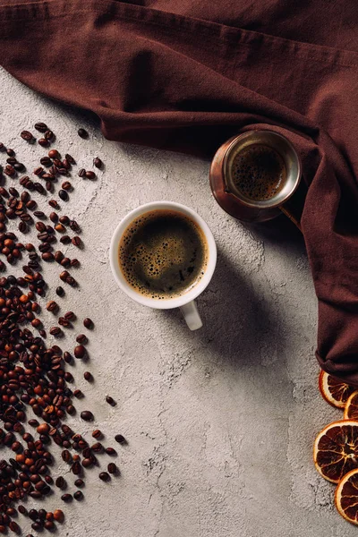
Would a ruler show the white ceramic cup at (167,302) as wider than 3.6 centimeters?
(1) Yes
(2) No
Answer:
(1) Yes
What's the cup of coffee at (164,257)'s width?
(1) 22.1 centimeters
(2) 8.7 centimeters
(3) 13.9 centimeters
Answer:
(2) 8.7 centimeters
